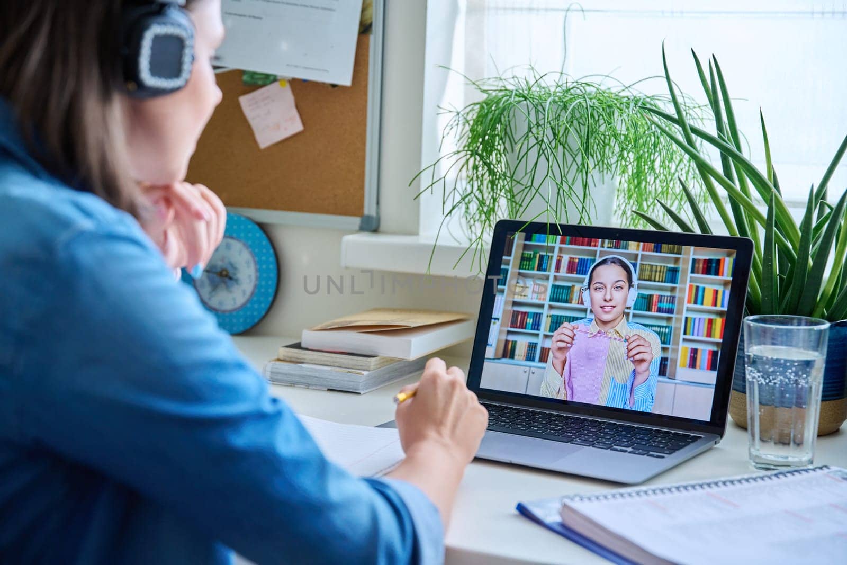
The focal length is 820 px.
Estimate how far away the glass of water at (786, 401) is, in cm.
85.3
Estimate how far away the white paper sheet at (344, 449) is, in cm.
87.9
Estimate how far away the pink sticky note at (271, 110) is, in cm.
153.8
